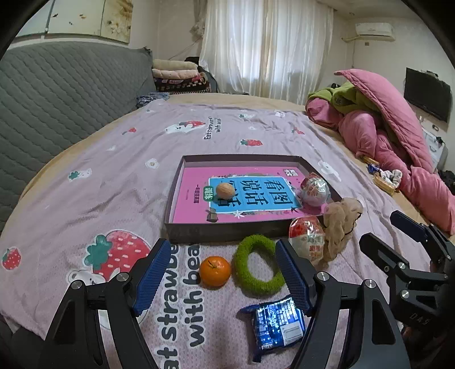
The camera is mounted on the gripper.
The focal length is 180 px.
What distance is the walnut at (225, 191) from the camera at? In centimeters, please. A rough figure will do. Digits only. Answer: 30
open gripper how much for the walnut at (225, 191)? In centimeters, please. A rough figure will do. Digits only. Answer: 3
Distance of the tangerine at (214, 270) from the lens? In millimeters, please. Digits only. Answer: 188
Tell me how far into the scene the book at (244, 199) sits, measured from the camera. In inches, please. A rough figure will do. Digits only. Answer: 12
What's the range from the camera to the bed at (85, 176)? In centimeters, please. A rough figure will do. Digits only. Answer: 35
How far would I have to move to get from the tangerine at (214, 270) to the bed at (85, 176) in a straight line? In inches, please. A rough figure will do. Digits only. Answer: 16
